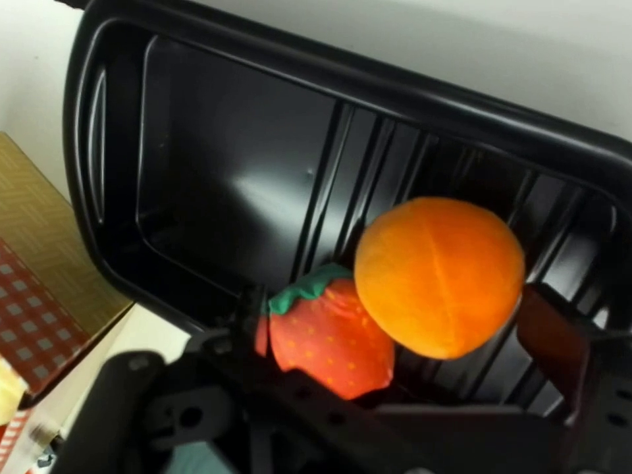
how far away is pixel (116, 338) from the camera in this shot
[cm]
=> roughly 31.5 centimeters
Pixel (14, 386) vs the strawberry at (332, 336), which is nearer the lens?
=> the strawberry at (332, 336)
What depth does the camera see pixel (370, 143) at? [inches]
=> roughly 7.5 inches
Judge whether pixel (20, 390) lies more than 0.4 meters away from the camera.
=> no
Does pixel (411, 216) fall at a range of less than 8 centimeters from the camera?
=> no
